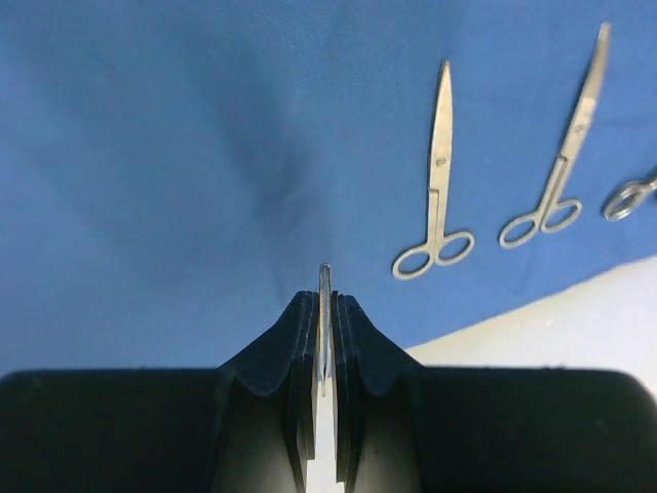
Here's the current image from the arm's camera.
Operator: distance from point [572, 31] to the silver instruments near [439, 175] in centimetres? Leave out the unit.
Robot: 7.4
Operator: how far away is the silver instruments near [439, 175] from the camera in this shot
Report lengths in centimetres. Leave out the unit.
Robot: 19.1
Operator: Of point [382, 147] and point [115, 171], which is a longer way from the camera?
Robot: point [382, 147]
Operator: quick q: point [267, 317] under 54cm from the cam? Answer yes or no.
Robot: yes
Operator: Give me the range from the camera to point [572, 31]. Report lengths in centimetres. Leave out the unit.
Robot: 15.4
Operator: the depth at point [450, 111] in centimetres? Leave out the unit.
Robot: 16.5
Operator: the depth at point [506, 197] in centimetres? Leave out the unit.
Robot: 22.2
Operator: Point [274, 359] is how far from the camera in centimetres? Leave out the unit.
Robot: 8.2
